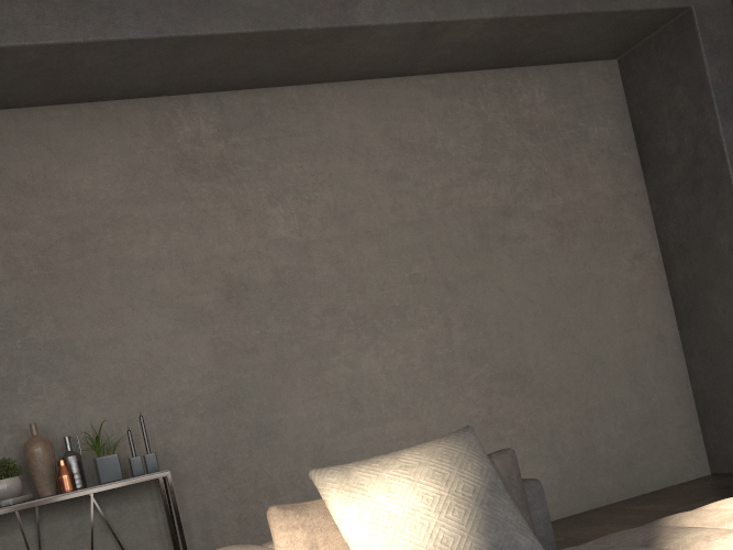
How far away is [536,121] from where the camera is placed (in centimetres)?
616

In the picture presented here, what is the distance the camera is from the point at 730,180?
568cm

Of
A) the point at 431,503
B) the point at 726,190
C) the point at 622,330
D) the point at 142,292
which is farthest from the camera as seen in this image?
the point at 622,330

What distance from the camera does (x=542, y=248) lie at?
6.00 meters

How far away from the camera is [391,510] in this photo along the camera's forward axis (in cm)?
253

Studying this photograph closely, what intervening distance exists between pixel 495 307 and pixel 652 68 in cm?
182

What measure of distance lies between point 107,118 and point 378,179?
1.52m

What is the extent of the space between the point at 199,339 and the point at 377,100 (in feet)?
5.81

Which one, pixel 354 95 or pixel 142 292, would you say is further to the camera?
pixel 354 95

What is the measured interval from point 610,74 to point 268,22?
2.61 m

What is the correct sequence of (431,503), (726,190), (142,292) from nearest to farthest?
(431,503) < (142,292) < (726,190)

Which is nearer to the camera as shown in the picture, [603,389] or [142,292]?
[142,292]

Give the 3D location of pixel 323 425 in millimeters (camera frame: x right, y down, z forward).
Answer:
(-236, 821, 5271)

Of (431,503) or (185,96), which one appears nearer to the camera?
(431,503)

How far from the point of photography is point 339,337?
5409 millimetres

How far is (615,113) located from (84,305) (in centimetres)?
356

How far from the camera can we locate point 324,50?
5206 millimetres

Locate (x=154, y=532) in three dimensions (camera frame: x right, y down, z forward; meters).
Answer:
(-1.08, 1.31, 4.84)

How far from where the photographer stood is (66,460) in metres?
4.65

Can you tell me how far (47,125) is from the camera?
5.09 metres

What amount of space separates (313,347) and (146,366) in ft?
2.99

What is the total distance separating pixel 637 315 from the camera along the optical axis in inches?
242

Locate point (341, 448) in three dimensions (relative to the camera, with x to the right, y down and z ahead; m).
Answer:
(-0.14, 0.95, 5.28)
